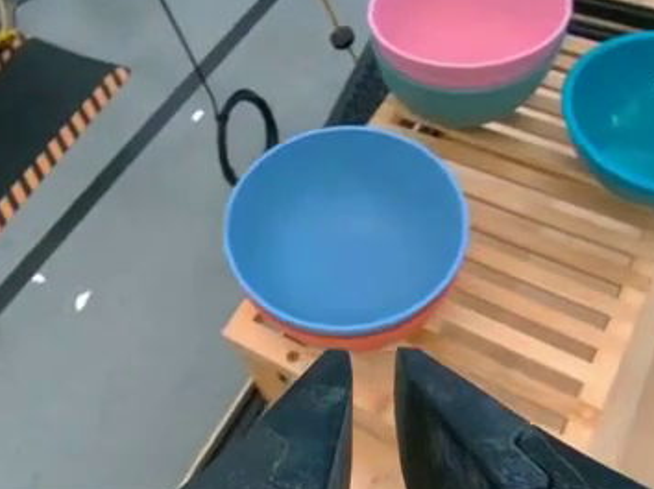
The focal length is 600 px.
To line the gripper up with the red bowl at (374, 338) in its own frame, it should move 1.6 cm right and 10.1 cm down.
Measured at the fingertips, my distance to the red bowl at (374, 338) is 24.7 cm.
